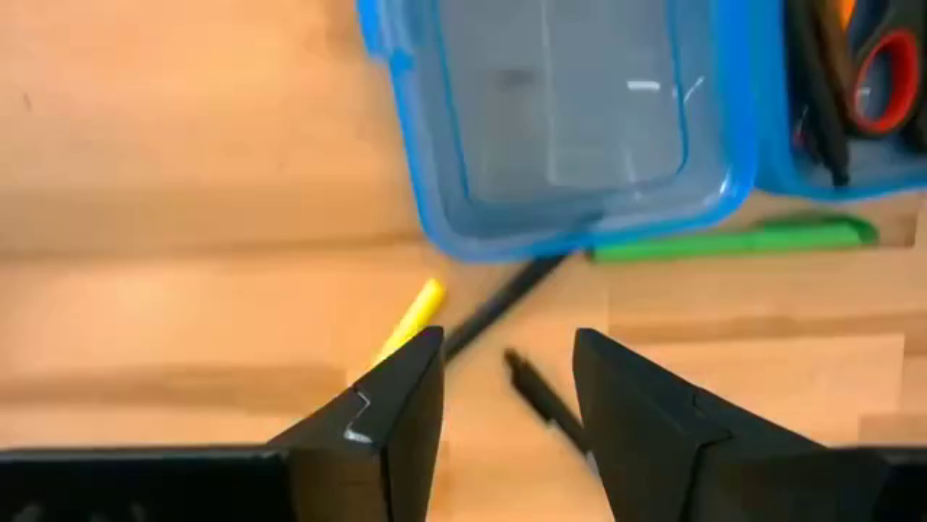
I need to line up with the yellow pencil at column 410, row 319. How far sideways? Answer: For the yellow pencil at column 410, row 319: 1.6 in to the left.
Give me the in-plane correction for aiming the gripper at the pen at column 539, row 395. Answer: About 1.1 in to the right and 3.8 in down.
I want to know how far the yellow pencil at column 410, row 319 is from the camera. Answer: Depth: 9.4 in.
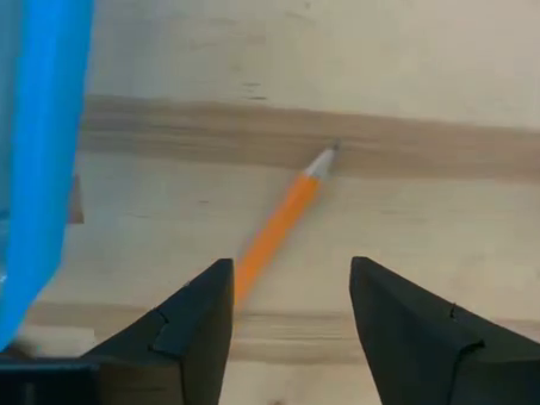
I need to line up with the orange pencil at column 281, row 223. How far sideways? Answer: For the orange pencil at column 281, row 223: 0.2 in to the left.
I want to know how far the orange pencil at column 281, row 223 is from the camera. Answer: Depth: 5.3 in.
